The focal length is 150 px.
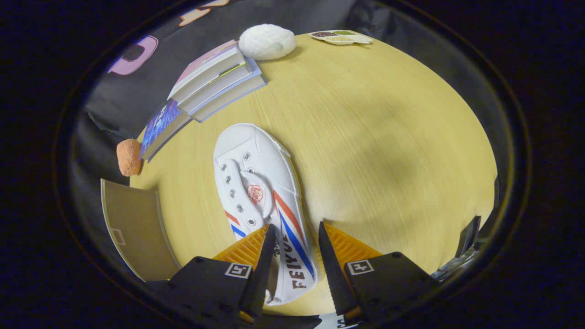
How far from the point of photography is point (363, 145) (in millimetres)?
181

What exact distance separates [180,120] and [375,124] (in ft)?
1.270

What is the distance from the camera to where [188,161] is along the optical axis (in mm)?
237

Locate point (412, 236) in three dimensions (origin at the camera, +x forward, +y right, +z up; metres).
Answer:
(0.138, 0.160, -0.104)

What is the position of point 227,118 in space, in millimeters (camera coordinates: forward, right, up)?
(234, -123, 107)

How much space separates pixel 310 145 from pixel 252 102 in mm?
140

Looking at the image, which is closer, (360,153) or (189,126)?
(360,153)

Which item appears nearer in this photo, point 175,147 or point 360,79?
point 360,79

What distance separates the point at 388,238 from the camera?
0.148 meters

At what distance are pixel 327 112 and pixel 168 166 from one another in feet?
1.150

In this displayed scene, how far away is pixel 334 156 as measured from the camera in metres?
0.186

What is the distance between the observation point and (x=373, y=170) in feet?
0.565

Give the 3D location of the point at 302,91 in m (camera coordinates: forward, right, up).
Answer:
(0.216, 0.010, 0.151)

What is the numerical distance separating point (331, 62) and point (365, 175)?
0.263m

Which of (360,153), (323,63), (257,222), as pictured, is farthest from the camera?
(323,63)

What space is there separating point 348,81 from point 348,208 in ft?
0.770

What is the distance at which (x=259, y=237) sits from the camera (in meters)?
0.120

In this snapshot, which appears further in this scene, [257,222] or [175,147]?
[175,147]

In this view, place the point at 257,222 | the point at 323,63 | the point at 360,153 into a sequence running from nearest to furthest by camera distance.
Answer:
the point at 257,222 < the point at 360,153 < the point at 323,63

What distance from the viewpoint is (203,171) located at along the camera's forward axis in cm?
22.5

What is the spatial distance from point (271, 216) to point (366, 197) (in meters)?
0.115

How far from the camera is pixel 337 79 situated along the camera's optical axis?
0.687 feet

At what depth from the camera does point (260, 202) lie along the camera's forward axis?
0.154m
